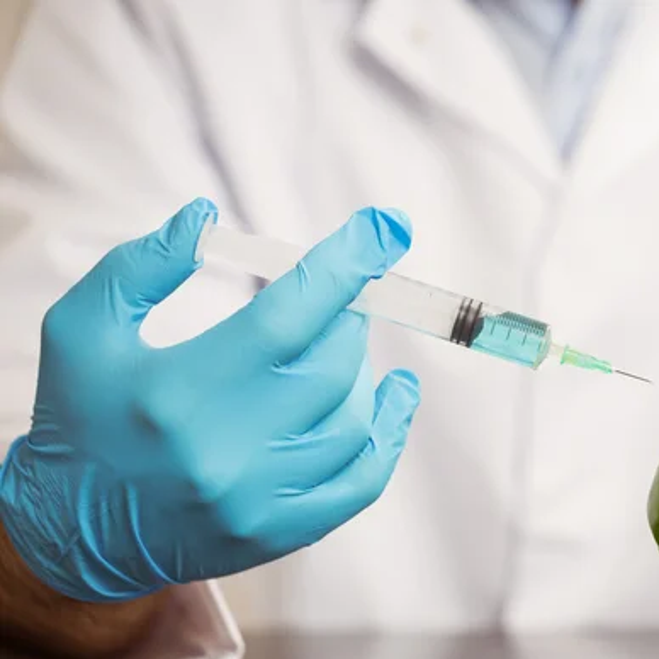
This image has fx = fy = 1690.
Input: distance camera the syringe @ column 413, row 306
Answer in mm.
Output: Relative to the camera, the syringe @ column 413, row 306 sits at a depth of 613 millimetres.
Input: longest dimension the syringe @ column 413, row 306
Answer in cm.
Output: Tip to tip, the syringe @ column 413, row 306 measures about 16.8 centimetres.
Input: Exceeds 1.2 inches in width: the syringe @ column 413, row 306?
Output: No.
